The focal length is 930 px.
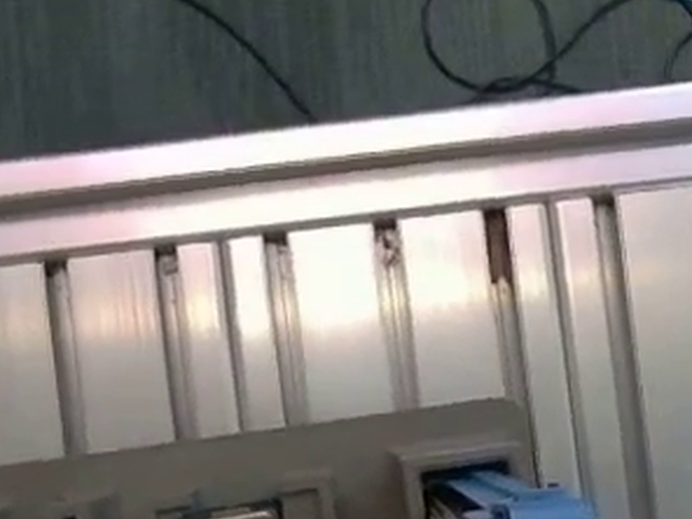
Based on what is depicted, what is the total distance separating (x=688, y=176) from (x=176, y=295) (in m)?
0.19

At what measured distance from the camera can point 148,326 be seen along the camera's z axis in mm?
336

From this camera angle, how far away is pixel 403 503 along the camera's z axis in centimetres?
31.4

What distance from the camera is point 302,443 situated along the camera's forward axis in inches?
12.59

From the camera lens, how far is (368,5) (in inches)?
49.08

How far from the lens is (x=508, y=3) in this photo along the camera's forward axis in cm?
124.4

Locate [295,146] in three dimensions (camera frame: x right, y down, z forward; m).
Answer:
(-0.018, -0.040, 0.345)

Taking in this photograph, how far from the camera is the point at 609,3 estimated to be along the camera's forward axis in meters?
1.24

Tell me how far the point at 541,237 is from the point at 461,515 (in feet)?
0.48

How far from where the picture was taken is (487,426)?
31.9 centimetres

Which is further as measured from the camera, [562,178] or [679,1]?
[679,1]

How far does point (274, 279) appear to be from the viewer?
0.34 metres

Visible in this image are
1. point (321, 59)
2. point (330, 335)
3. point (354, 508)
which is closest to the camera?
point (354, 508)

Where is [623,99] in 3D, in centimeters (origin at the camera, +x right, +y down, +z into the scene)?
(10.1, -5.8, 34.6)

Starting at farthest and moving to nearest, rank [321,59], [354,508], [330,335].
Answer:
1. [321,59]
2. [330,335]
3. [354,508]

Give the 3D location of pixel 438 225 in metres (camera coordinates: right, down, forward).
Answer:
(0.034, -0.012, 0.341)

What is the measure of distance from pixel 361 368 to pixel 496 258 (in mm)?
65

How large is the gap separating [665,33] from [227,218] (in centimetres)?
103.9

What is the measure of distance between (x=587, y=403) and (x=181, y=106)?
97.9 centimetres

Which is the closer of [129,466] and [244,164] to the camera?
[129,466]

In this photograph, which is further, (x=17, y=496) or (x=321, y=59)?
(x=321, y=59)

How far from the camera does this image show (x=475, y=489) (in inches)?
9.80

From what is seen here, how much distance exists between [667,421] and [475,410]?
72mm
